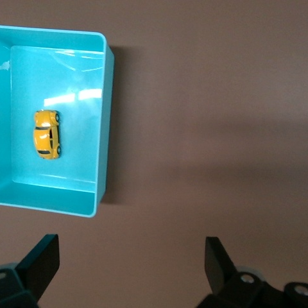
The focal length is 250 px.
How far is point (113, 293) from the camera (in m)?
0.600
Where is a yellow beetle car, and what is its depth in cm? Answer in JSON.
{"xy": [47, 134], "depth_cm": 50.7}
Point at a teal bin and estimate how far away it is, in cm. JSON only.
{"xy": [102, 122], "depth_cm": 45.1}
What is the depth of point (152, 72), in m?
0.498
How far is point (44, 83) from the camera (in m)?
0.522
